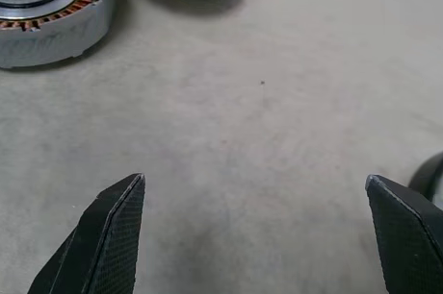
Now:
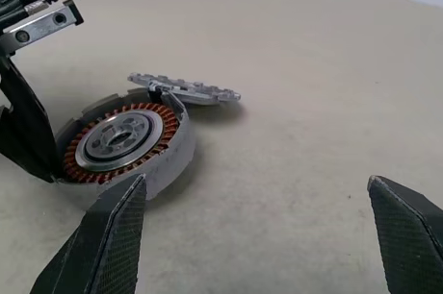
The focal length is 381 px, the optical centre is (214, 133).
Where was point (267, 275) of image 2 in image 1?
[143, 142]
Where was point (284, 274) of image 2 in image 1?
[163, 145]
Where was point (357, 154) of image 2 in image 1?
[313, 41]
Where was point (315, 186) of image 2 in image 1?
[244, 65]
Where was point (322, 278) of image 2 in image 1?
[203, 157]
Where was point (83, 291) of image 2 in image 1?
on the gripper
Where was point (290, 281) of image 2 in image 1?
[165, 154]
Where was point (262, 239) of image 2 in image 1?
[155, 106]
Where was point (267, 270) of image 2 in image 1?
[145, 137]
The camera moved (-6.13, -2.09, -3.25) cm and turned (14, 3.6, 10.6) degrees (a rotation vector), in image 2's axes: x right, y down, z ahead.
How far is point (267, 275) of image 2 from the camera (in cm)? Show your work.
Same point in image 1: (143, 142)
Lens distortion: small
Without the rotation = (143, 142) rotated by (-14, -3.6, -10.6) degrees = (126, 254)
Shift in x = 126 − 267 = -141 px
Pixels from centre = 126 − 214 = -88 px
Depth = (focal length × move right − pixels from centre × move ahead) / shift = (381 × (-6.13) − (-88) × (-3.25)) / (-141) = (-2335.53 − 286) / (-141) = -2621.53 / (-141) = 18.6 cm
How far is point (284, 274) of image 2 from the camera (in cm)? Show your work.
Same point in image 1: (163, 145)
Lens distortion: small
Without the rotation = (163, 145) rotated by (-14, -3.6, -10.6) degrees = (148, 253)
Shift in x = 148 − 284 = -136 px
Pixels from centre = 148 − 214 = -66 px
Depth = (focal length × move right − pixels from centre × move ahead) / shift = (381 × (-6.13) − (-66) × (-3.25)) / (-136) = (-2335.53 − 214.5) / (-136) = -2550.03 / (-136) = 18.8 cm
